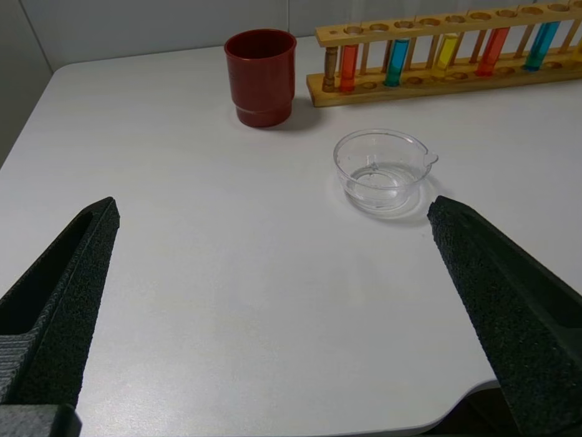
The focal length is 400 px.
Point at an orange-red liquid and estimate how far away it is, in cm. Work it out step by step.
Position in the image: (350, 50)
Opposite edges: (346, 91), (351, 45)
Apparent size = √((351 − 346)² + (91 − 45)²) = 46 px
Real size ≈ 5.5 cm
Distance from the camera = focal length × real size / apparent size = 400 × 5.5 / 46 = 47.8 cm
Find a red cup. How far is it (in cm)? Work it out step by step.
Position in the image: (252, 98)
Opposite edges: (260, 29), (260, 127)
Apparent size = 127 − 29 = 98 px
Real size ≈ 11.2 cm
Distance from the camera = focal length × real size / apparent size = 400 × 11.2 / 98 = 45.7 cm
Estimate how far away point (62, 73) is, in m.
0.65
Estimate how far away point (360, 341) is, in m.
0.29
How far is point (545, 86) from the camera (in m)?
0.49
